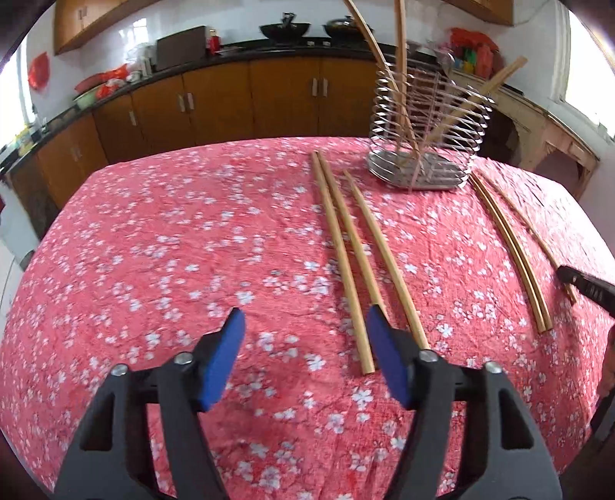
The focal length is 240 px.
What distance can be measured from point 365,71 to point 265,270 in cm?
134.6

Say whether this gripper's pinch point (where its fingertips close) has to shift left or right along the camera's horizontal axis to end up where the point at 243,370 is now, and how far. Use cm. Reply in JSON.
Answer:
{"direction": "left", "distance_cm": 3.8}

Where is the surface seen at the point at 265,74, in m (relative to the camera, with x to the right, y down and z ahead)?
(-0.219, -0.937, 0.998)

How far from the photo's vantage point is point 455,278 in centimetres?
16.9

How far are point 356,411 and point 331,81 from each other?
139.1 centimetres

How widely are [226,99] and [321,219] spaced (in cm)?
127.7

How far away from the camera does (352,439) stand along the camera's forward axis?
0.321ft

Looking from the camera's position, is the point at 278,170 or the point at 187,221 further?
the point at 278,170

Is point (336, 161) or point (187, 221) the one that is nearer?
point (187, 221)

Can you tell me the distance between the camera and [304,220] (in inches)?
8.36

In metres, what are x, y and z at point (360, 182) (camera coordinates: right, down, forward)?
(0.061, -0.077, 0.257)

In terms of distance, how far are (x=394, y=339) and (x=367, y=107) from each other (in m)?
1.435

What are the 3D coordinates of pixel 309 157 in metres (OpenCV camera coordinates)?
(0.003, -0.119, 0.292)

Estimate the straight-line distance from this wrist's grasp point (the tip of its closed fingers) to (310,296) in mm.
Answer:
31

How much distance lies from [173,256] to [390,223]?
0.199 metres

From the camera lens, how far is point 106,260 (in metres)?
0.176

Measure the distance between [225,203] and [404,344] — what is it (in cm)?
20.9

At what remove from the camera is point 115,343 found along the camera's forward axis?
12.5 cm

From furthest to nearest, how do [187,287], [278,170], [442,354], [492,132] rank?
1. [492,132]
2. [278,170]
3. [187,287]
4. [442,354]

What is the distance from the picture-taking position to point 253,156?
0.973ft

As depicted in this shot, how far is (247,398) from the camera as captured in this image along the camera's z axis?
4.50 inches

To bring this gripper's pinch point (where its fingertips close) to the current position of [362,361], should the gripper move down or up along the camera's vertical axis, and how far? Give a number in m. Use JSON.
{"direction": "down", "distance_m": 0.032}

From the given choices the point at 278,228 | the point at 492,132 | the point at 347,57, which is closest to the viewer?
the point at 278,228

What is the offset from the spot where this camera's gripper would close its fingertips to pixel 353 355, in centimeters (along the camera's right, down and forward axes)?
(2.9, 3.0, 0.2)

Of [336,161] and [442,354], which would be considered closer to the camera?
[442,354]

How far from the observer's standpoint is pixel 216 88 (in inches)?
40.10

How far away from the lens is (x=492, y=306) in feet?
0.491
